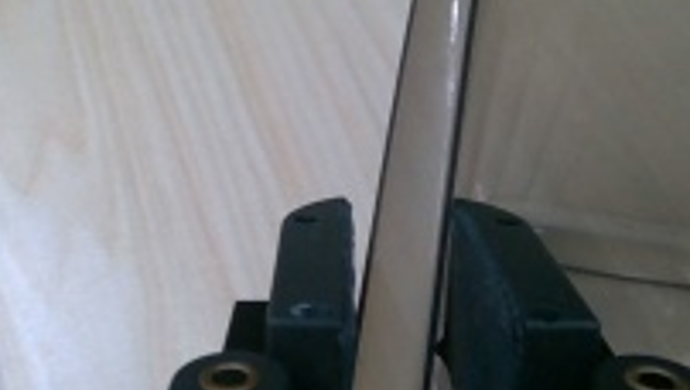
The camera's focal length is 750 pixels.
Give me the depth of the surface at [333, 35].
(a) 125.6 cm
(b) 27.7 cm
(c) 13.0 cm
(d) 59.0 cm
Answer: b
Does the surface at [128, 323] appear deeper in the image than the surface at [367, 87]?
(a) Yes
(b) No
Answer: b
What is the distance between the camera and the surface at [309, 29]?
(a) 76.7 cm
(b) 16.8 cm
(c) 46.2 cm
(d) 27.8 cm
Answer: d
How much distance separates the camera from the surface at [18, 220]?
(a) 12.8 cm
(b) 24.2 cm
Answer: b
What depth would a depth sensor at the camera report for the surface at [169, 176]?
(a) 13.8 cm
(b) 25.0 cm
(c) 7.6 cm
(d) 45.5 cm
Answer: b
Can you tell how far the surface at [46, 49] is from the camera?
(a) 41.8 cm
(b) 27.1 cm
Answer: b
